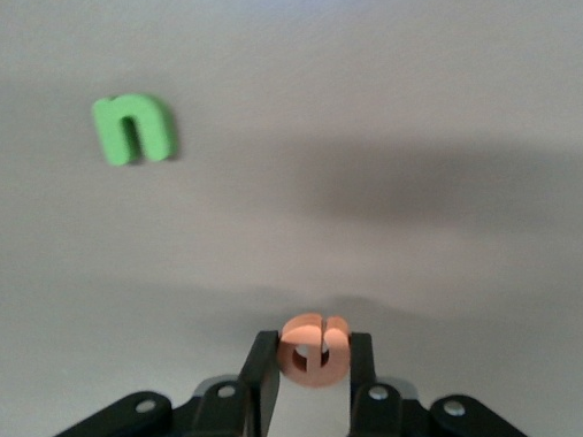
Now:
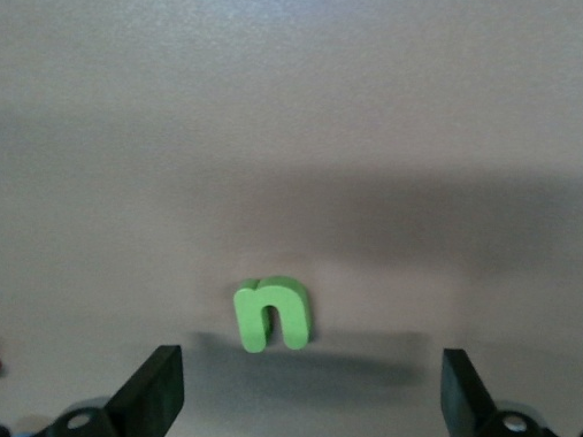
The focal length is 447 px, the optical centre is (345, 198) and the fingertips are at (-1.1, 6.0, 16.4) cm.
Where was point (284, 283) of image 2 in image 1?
[141, 97]
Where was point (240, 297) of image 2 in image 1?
[98, 108]
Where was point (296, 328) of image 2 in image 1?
[153, 138]
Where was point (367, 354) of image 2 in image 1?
[240, 184]
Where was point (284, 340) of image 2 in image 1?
[143, 152]
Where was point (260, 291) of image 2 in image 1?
[116, 102]
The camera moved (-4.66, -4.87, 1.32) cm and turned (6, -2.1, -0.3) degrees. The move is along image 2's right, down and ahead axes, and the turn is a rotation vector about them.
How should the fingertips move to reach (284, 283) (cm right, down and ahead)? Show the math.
Same point in image 1: (141, 97)
Lens distortion: small
With the camera's turn undone = (141, 97) rotated by (-6, 2.1, 0.3) degrees = (164, 145)
Parallax in y = 145 − 283 = -138 px
Pixels from centre = 145 − 198 = -53 px
Depth = (focal length × move down − pixels from centre × move ahead) ÷ parallax = (447 × (-4.87) − (-53) × 1.32) ÷ (-138) = (-2176.89 − (-69.96)) ÷ (-138) = -2106.93 ÷ (-138) = 15.3 cm
Right of the camera = (x − centre x) × depth ÷ focal length = (284 − 345) × 15.3 ÷ 447 = -2.1 cm
Down from the camera = (y − centre y) × depth ÷ focal length = (283 − 198) × 15.3 ÷ 447 = 2.9 cm
From the fingertips = (right, down, depth) − fingertips = (-2.1, 2.9, 15.3) − (-1.1, 6.0, 16.4) = (-1.0, -3.1, -1.1) cm
Between the fingers? no
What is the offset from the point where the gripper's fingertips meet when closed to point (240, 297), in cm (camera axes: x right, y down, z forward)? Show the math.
Same point in image 1: (98, 108)
Lens distortion: small
With the camera's turn undone = (98, 108) rotated by (-6, 2.1, 0.3) degrees = (123, 156)
Parallax in y = 156 − 297 = -141 px
Pixels from centre = 156 − 198 = -42 px
Depth = (focal length × move down − pixels from centre × move ahead) ÷ parallax = (447 × (-4.87) − (-42) × 1.32) ÷ (-141) = (-2176.89 − (-55.44)) ÷ (-141) = -2121.45 ÷ (-141) = 15.0 cm
Right of the camera = (x − centre x) × depth ÷ focal length = (240 − 345) × 15.0 ÷ 447 = -3.5 cm
Down from the camera = (y − centre y) × depth ÷ focal length = (297 − 198) × 15.0 ÷ 447 = 3.3 cm
From the fingertips = (right, down, depth) − fingertips = (-3.5, 3.3, 15.0) − (-1.1, 6.0, 16.4) = (-2.4, -2.7, -1.4) cm
Between the fingers? no
